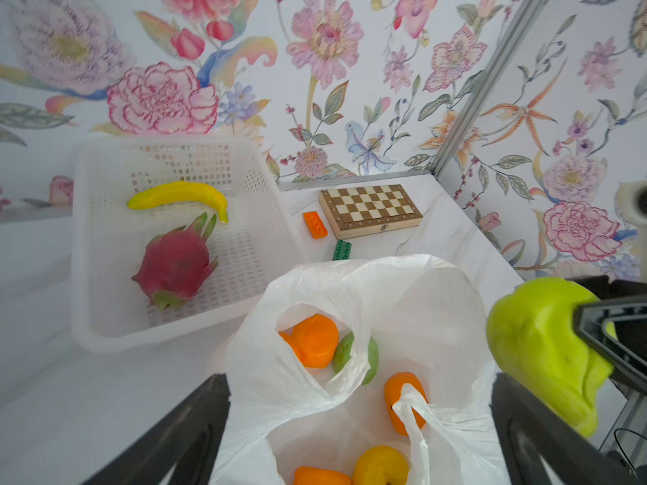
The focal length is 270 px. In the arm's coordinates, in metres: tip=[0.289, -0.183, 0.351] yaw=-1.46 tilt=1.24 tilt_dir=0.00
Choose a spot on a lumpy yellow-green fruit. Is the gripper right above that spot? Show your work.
Lumpy yellow-green fruit: pixel (539, 348)
Where the gripper would land: (277, 480)
Offset right in the image: about 0.110 m
Offset up in the image: about 0.033 m
Image right, in the arm's axes = (cos(yaw), sin(yaw)) = (cos(-1.46), sin(-1.46)) = (0.111, -0.994)
Image up, in the arm's axes = (-sin(yaw), cos(yaw)) = (0.994, 0.111)
Move = offset right * image right + offset up * image up = 0.110 * (0.111, -0.994) + 0.033 * (0.994, 0.111) = (0.045, -0.106) m
Goal = tip + move = (0.289, -0.183) + (0.045, -0.106) = (0.334, -0.289) m
Length of the move = sqrt(0.045^2 + (-0.106)^2) = 0.115 m
Lined up (within 0.02 m)? 0.115 >= 0.02, so no
